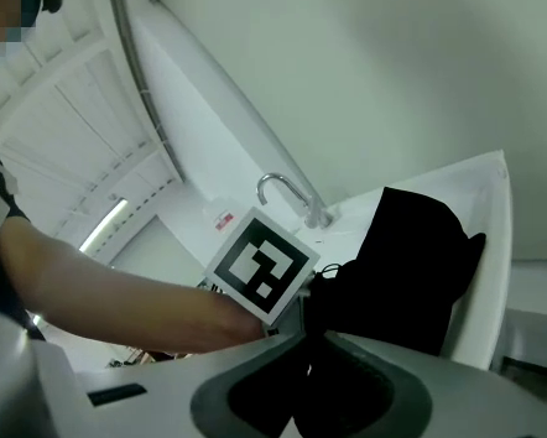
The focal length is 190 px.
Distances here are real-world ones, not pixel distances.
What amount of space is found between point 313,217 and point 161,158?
3.816m

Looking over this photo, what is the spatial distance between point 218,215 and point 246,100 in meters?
1.131

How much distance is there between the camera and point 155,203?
4.280m

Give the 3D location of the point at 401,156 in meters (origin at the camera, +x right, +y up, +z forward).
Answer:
(0.355, 0.190, 0.444)

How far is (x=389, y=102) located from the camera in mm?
380

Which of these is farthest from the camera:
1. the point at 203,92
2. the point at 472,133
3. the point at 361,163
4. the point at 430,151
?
the point at 203,92

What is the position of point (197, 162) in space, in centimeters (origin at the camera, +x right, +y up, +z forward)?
(-81.8, 59.6, 198.6)

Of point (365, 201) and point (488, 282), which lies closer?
point (488, 282)

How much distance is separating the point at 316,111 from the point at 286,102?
0.487ft

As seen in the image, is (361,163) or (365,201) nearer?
(365,201)

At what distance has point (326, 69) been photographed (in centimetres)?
45.7

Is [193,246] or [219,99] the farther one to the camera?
[193,246]

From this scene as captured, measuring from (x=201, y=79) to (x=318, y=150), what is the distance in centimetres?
68.1

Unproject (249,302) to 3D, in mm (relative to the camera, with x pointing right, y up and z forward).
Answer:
(-19, -61, 132)

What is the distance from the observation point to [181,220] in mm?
4317

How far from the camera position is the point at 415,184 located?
1.054ft

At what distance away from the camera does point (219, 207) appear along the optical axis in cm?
180.4

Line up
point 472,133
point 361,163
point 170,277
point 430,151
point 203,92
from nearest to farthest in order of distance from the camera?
1. point 472,133
2. point 430,151
3. point 361,163
4. point 203,92
5. point 170,277

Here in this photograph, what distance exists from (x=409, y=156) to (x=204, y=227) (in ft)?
14.478

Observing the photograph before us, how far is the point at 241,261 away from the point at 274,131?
2.779ft

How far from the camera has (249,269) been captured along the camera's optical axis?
0.137 meters

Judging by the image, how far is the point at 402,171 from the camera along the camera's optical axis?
46.8 cm

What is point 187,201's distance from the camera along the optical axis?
437.6cm
